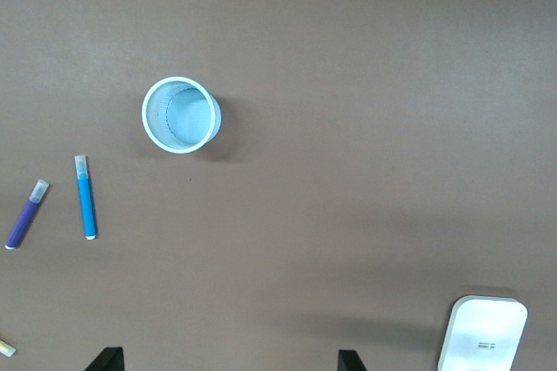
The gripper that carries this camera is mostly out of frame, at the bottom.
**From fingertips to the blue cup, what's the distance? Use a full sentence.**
From the fingertips, the distance to the blue cup comes to 17.3 inches.

